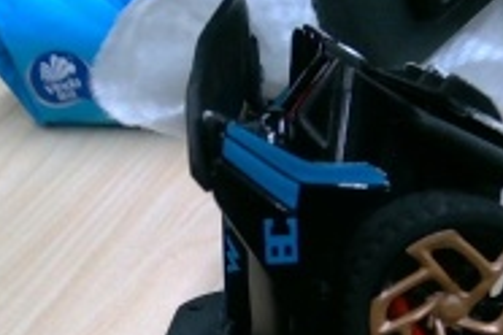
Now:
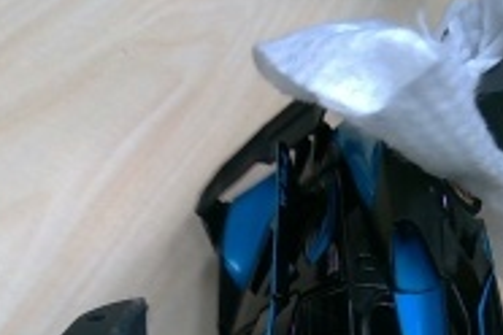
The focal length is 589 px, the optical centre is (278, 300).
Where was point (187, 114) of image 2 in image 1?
hidden
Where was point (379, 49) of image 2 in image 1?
moved
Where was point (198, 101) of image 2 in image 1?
hidden
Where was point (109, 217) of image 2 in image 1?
out of view
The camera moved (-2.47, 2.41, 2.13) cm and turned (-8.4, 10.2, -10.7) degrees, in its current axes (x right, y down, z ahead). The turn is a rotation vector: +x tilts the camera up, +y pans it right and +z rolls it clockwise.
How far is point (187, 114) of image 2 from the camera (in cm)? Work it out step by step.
In image 1: hidden, so can't triangulate
Depth by eye ≈ 20.6 cm
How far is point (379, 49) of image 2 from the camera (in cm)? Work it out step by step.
In image 1: it moved, so can't triangulate
Depth by eye ≈ 10.0 cm
